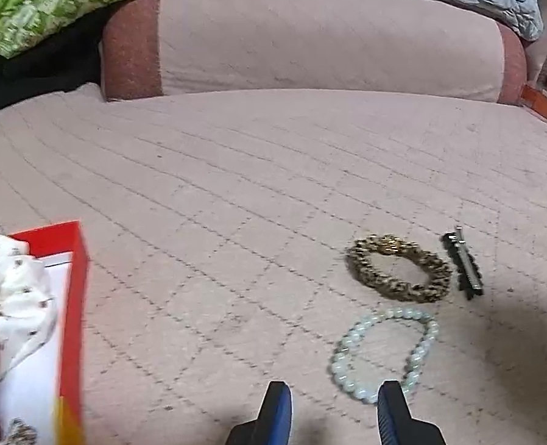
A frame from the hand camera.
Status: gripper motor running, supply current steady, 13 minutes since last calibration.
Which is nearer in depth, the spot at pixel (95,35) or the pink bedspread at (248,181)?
The pink bedspread at (248,181).
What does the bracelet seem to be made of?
It seems to be made of pale, pearl-like beads.
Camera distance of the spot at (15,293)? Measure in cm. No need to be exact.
Approx. 16 cm.
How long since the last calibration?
It has been 13 minutes since the last calibration.
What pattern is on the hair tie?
Leopard-like dark spots
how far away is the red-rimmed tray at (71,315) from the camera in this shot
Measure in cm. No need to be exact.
Approx. 16 cm.
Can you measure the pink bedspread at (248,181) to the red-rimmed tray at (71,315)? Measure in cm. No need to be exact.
Approx. 18 cm.
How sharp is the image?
The image is somewhat soft and grainy.
